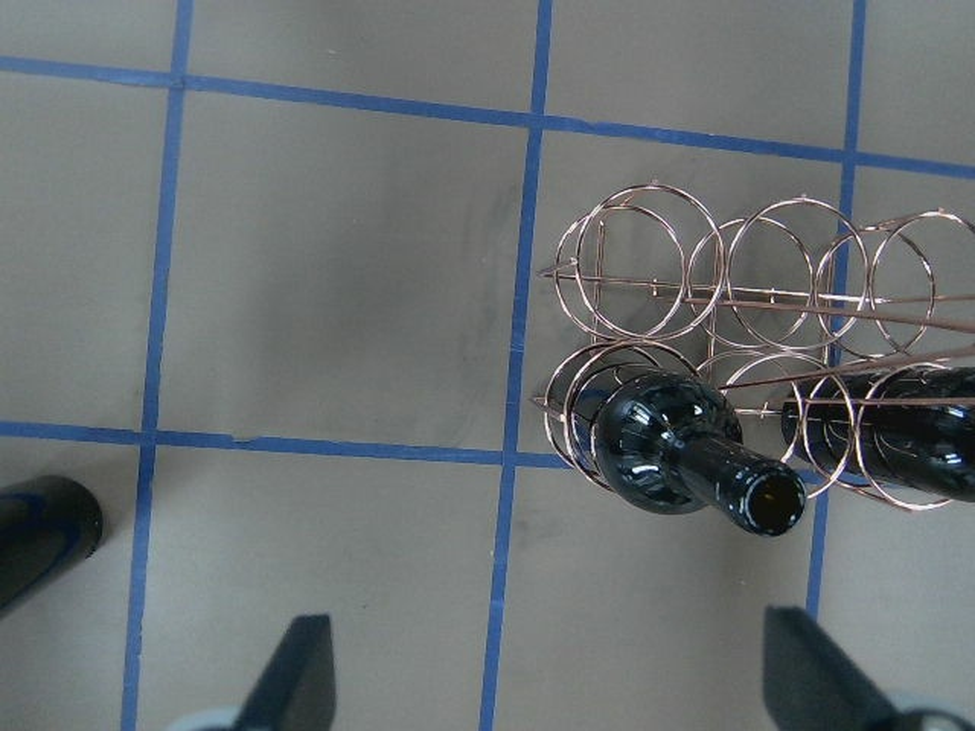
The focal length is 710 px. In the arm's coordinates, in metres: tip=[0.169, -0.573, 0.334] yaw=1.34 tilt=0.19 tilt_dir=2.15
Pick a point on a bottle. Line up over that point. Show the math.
Bottle: at (919, 448)
Where the gripper would land: (451, 466)
Error right in the image ≈ 0.241 m
Error up in the image ≈ 0.016 m
Image right, in the arm's axes = (cos(yaw), sin(yaw)) = (cos(1.34), sin(1.34)) = (0.229, 0.973)
Image up, in the arm's axes = (-sin(yaw), cos(yaw)) = (-0.973, 0.229)
Move = error right * image right + error up * image up = 0.241 * (0.229, 0.973) + 0.016 * (-0.973, 0.229) = (0.040, 0.238) m
Goal = tip + move = (0.169, -0.573) + (0.040, 0.238) = (0.209, -0.335) m
Distance to move = sqrt(0.040^2 + 0.238^2) = 0.241 m
Lined up to begin with (within 0.02 m)? 0.241 >= 0.02, so no
